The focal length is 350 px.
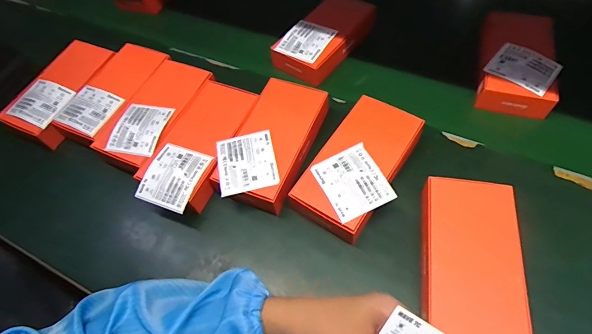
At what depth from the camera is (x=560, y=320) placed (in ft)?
1.22

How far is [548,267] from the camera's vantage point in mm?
401

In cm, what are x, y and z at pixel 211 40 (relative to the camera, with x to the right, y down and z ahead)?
(-33.7, -50.0, 139.7)

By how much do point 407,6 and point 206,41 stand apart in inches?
35.98

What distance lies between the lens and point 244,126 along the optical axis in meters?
0.48

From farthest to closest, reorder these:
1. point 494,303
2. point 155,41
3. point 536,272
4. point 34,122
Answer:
point 155,41
point 34,122
point 536,272
point 494,303

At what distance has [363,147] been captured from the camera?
43.4cm

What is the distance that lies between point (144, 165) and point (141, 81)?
208mm

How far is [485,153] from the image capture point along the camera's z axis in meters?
0.47

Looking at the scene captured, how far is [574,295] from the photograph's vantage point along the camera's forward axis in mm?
382

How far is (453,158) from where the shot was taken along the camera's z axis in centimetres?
47.2

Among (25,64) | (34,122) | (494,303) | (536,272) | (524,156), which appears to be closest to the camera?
(494,303)

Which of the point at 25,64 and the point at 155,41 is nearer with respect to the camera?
the point at 25,64

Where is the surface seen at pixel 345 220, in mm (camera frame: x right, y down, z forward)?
(55, 59, 390)

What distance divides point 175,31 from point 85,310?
3.531 feet

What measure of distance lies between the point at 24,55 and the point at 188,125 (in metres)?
0.48

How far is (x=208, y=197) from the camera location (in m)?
0.47

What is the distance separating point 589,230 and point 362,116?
29.8 centimetres

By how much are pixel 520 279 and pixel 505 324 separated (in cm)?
4.8

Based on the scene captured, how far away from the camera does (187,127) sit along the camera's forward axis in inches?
20.50

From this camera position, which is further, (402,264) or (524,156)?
(524,156)

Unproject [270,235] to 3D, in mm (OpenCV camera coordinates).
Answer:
(-32, 84, 434)
